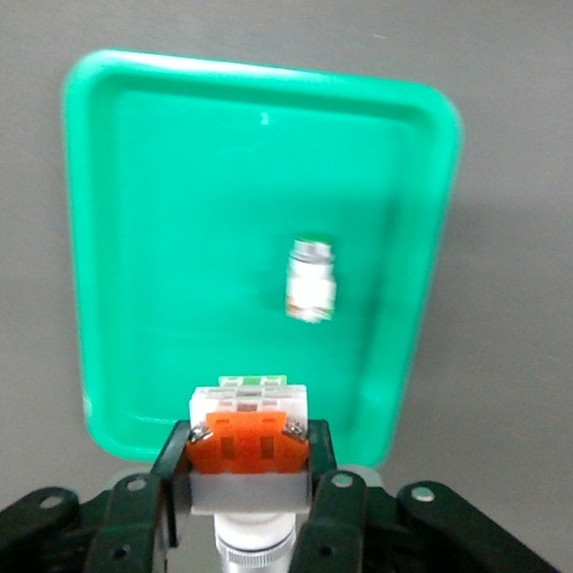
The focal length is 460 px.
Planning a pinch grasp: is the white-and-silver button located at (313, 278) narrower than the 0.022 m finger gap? nope
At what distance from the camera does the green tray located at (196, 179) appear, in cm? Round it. The depth is 35 cm.
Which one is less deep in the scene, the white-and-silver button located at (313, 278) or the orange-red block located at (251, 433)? the orange-red block
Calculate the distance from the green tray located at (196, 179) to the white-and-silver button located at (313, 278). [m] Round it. ~0.11 m
